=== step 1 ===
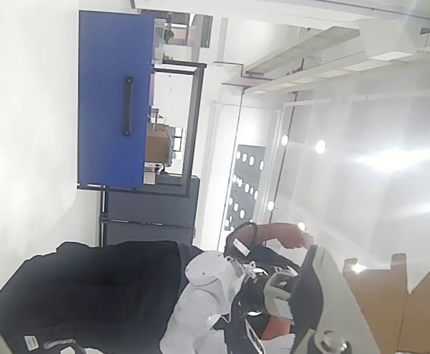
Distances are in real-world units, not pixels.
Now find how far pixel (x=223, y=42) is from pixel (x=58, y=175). Approximately 7.40 metres.
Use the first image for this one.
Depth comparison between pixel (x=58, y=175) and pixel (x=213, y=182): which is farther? Pixel (x=213, y=182).
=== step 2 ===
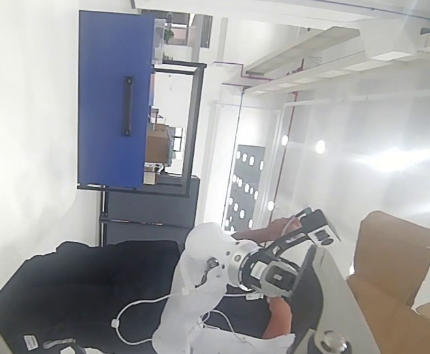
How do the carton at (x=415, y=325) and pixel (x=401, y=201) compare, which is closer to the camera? The carton at (x=415, y=325).
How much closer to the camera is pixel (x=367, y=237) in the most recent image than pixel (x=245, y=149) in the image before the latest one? 7.29 metres.
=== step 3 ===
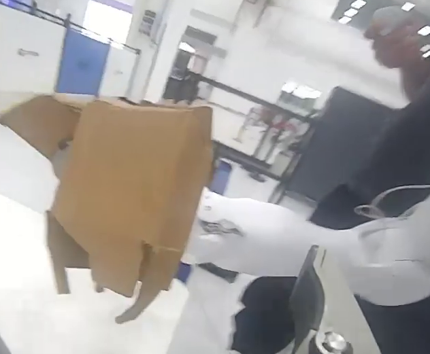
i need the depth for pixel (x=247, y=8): Approximately 7.12 metres.
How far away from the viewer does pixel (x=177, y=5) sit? Approximately 5.78 metres.
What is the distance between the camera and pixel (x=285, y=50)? Approximately 6.99 metres.
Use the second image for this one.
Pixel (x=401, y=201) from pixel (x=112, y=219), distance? Approximately 4.49 metres.
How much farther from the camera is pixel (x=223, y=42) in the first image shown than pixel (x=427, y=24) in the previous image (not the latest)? 1.55 metres.
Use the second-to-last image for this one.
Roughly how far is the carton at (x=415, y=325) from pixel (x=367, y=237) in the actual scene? Approximately 0.11 metres.
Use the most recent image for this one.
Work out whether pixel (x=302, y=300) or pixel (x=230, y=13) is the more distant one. Pixel (x=230, y=13).
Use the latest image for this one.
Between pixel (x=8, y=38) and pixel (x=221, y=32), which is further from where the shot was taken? Pixel (x=221, y=32).
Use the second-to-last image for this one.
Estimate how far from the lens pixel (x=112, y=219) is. Approximately 4.17 metres.
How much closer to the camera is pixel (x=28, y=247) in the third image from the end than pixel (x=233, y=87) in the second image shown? 7.33 metres.
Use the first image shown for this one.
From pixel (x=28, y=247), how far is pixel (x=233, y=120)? Approximately 7.45 metres.
